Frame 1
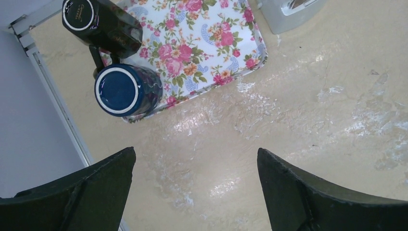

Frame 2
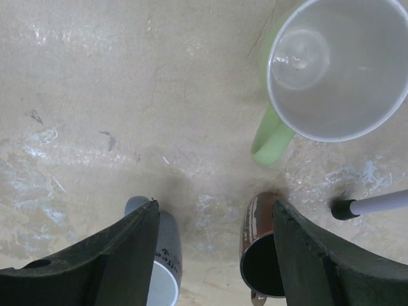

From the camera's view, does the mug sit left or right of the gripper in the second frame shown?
right
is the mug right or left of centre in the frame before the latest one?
left
